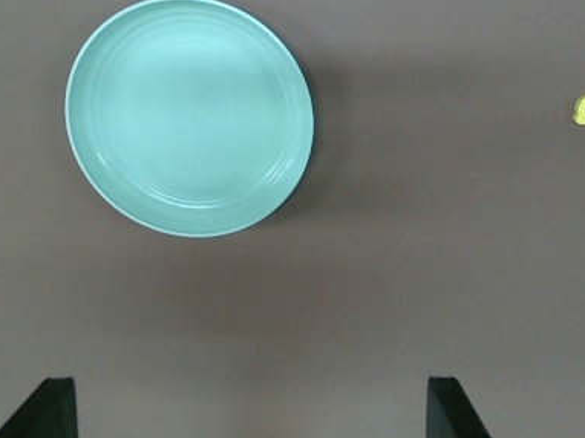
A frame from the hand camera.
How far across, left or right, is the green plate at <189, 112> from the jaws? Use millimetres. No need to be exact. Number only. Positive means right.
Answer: -74
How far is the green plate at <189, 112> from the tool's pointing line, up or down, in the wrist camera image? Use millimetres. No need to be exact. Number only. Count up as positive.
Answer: +77
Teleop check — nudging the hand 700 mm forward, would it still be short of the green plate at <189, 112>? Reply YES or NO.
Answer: NO.
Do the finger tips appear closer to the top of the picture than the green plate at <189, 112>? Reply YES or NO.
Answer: NO.
